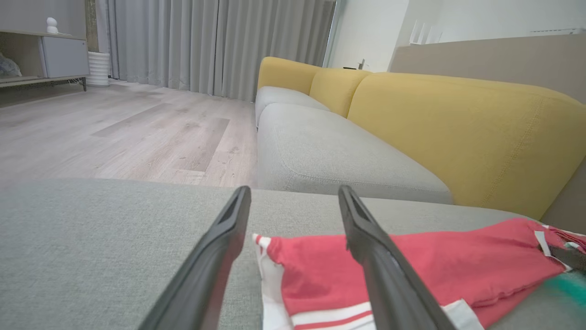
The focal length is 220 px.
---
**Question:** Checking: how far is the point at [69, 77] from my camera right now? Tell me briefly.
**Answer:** 1.88m.

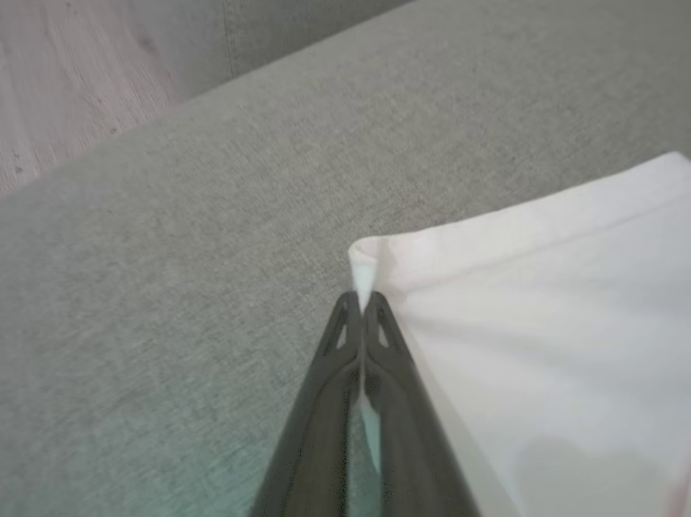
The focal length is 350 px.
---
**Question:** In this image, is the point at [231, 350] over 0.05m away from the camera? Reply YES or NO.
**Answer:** YES.

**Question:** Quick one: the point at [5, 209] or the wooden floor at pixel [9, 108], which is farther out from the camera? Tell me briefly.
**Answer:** It's the wooden floor at pixel [9, 108].

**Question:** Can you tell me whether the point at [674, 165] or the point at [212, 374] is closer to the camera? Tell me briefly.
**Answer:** The point at [212, 374], by the look of it.

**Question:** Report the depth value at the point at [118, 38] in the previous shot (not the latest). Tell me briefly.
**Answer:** 2.82m, roughly.

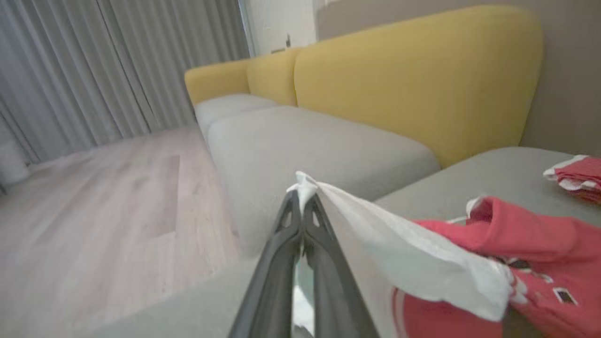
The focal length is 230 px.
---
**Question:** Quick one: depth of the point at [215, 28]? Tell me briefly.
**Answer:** 2.88m or so.

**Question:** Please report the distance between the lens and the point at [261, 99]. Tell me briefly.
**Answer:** Around 1.82m.

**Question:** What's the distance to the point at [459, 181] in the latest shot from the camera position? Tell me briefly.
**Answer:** Maybe 0.41m.

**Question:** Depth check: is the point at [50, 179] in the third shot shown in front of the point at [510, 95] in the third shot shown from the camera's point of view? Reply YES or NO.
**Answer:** NO.

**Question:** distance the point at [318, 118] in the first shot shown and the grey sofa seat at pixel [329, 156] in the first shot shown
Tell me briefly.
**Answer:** ~0.51m

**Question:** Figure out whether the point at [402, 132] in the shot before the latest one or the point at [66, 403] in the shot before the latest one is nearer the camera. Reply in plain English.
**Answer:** The point at [66, 403] in the shot before the latest one, it seems.

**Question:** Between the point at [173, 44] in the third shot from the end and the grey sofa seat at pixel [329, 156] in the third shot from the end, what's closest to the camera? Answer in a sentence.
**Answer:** The grey sofa seat at pixel [329, 156] in the third shot from the end is closer.

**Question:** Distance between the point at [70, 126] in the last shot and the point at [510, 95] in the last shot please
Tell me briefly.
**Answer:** Best guess: 3.87m.

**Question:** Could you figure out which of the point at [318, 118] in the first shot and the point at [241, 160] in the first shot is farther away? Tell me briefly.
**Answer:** That's the point at [241, 160] in the first shot.

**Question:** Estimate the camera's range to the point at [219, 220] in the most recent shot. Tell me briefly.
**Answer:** Roughly 1.06m from the viewpoint.

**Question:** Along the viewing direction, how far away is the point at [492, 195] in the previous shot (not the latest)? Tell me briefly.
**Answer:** 0.12m or so.

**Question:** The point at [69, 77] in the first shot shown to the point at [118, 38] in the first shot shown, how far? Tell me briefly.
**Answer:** 1.36m

